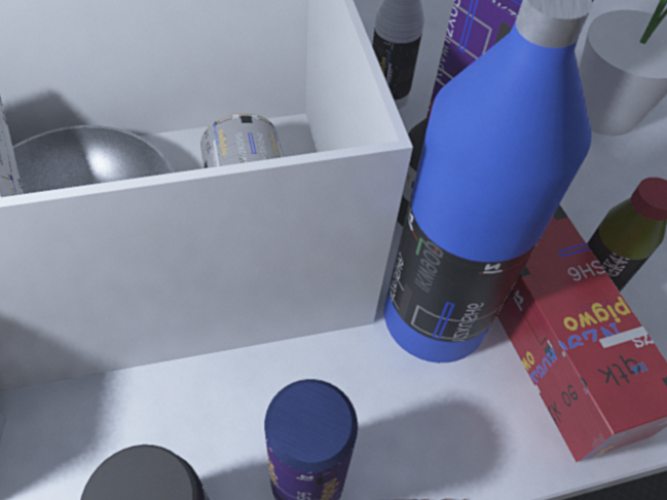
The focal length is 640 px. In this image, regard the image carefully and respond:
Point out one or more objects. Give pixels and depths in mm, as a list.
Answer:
- box (588,348): 465 mm
- can (309,446): 350 mm
- bottle (490,178): 335 mm

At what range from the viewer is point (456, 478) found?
1.565 feet

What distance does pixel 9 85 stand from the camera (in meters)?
0.56

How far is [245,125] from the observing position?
0.56 metres

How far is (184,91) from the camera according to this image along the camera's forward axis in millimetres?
610

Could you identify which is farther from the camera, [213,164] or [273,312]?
[213,164]

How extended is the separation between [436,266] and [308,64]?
0.925 feet

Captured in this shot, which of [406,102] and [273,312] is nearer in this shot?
[273,312]

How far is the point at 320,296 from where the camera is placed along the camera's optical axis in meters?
0.48

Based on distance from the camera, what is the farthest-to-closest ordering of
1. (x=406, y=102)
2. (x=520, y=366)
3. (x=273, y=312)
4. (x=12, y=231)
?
(x=406, y=102), (x=520, y=366), (x=273, y=312), (x=12, y=231)

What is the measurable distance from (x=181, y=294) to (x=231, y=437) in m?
0.13

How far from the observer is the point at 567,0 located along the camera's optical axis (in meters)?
0.29

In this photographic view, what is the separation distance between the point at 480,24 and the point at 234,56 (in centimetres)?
23.4

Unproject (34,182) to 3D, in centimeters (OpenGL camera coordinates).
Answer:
(-28.1, 6.4, -58.4)

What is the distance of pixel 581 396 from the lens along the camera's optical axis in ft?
1.50

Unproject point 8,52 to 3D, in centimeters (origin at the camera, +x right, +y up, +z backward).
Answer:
(-27.9, 17.0, -53.0)

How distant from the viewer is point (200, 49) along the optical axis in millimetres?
574

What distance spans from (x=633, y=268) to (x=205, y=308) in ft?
1.09
